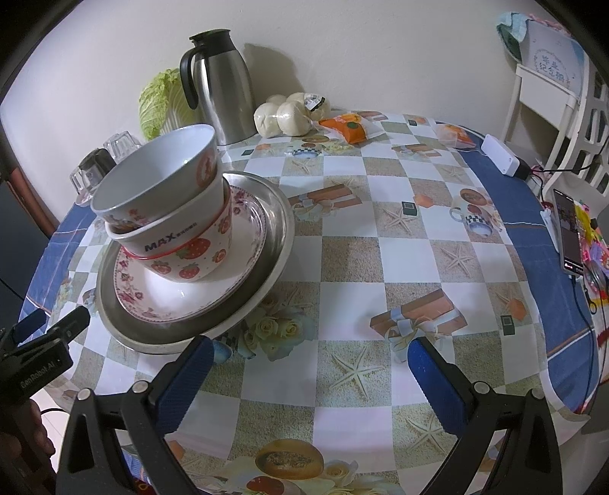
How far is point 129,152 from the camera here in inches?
18.93

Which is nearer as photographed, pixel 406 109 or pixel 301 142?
pixel 301 142

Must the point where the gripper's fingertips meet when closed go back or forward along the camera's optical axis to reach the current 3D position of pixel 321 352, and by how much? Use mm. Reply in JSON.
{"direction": "forward", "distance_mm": 69}

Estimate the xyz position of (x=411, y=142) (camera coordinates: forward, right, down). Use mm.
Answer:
(390, 208, -255)

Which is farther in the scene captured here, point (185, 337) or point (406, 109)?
point (406, 109)

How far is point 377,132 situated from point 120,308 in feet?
1.566

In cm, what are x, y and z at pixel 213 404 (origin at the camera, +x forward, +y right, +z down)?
(17.3, -8.6, 12.3)

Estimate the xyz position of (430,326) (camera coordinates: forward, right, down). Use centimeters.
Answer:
(20.0, 11.8, 5.6)

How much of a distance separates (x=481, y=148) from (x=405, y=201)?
355 mm

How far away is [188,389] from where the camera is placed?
0.076 m

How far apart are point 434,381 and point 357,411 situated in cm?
11.8

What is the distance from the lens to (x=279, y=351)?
7.90 inches

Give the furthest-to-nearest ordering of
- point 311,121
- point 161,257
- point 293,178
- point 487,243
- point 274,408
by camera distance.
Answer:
point 311,121 > point 293,178 > point 487,243 > point 274,408 > point 161,257

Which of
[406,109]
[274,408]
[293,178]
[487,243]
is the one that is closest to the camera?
[274,408]

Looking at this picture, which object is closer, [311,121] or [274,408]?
[274,408]

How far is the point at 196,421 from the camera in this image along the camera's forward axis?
163 millimetres

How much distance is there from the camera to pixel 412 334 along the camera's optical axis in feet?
0.649

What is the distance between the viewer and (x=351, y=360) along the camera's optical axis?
0.191 metres

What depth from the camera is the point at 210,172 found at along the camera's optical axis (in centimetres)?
14.0

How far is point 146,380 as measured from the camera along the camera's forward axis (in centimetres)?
18.4

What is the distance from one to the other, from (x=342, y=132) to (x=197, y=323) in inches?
15.50

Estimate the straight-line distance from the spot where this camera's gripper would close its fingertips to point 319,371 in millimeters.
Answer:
79

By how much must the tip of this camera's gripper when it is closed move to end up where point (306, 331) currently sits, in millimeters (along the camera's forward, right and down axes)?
(80, -2, 21)

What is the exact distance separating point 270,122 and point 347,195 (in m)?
0.239

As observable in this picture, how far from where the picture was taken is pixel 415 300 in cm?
21.7

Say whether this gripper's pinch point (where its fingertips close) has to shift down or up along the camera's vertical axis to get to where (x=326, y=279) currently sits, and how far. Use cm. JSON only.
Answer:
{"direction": "up", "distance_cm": 2.5}

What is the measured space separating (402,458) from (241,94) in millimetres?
603
